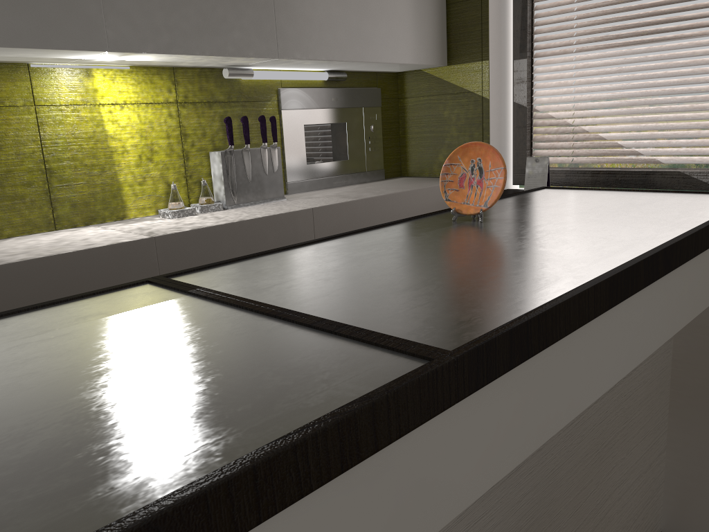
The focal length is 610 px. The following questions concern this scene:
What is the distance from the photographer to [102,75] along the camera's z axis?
2143mm

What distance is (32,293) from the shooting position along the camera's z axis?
163 centimetres

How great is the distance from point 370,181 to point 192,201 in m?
1.03

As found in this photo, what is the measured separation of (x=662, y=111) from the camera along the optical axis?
8.38ft

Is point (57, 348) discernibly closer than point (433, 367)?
No

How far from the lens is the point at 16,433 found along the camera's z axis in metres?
0.55

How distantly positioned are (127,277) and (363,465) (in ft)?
4.65

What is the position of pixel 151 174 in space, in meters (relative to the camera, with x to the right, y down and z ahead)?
(-0.77, -0.35, 2.32)

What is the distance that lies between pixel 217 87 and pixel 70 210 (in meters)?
0.77

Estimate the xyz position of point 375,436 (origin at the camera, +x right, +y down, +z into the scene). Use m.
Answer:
(0.02, 0.16, 0.57)

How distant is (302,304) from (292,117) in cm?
200

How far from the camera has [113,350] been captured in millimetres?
752

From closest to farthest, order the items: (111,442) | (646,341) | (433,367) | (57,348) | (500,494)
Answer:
(111,442) → (433,367) → (57,348) → (646,341) → (500,494)

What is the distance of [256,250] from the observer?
2.14m

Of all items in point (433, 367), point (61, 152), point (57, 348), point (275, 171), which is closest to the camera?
point (433, 367)

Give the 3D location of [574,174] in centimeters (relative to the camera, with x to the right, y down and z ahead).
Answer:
(102, -42, 284)

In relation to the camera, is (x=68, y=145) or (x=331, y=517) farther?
(x=68, y=145)

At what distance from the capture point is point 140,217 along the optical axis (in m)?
2.31

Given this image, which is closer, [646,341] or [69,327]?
[69,327]

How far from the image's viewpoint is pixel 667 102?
2.54 meters

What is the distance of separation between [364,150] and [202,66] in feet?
3.23

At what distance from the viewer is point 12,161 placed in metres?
1.97

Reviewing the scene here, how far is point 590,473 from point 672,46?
6.03 ft
